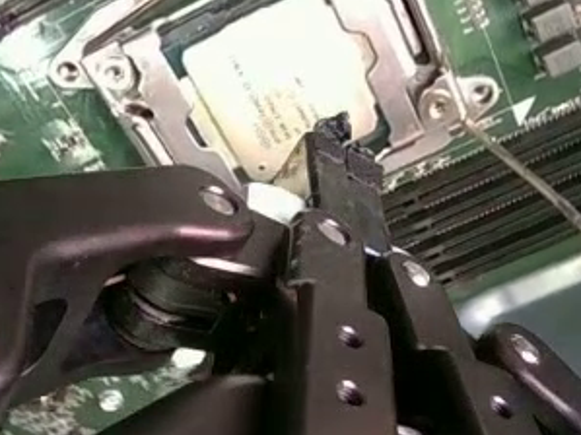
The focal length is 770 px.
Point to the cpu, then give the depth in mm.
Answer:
(259, 90), 195 mm

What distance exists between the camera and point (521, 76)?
0.677 feet

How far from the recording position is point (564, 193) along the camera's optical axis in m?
0.223

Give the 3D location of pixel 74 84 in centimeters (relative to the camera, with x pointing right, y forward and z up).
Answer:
(-5.6, 20.0, 3.5)

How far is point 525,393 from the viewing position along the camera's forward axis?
0.359 feet

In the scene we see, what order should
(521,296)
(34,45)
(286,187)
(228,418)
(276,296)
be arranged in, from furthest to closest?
1. (521,296)
2. (34,45)
3. (286,187)
4. (276,296)
5. (228,418)

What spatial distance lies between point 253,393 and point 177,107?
12.3 cm

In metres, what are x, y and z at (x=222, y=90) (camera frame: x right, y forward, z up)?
(-0.017, 0.195, 0.032)

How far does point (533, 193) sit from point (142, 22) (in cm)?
11.9

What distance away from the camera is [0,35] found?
18.9 cm

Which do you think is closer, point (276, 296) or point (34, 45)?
point (276, 296)

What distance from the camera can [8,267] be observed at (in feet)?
0.262

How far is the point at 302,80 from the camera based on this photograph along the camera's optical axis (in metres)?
0.195

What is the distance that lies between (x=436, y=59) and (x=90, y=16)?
0.088 m

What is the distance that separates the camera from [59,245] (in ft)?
0.287

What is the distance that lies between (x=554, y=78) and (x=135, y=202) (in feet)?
0.471

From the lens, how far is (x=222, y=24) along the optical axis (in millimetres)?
189
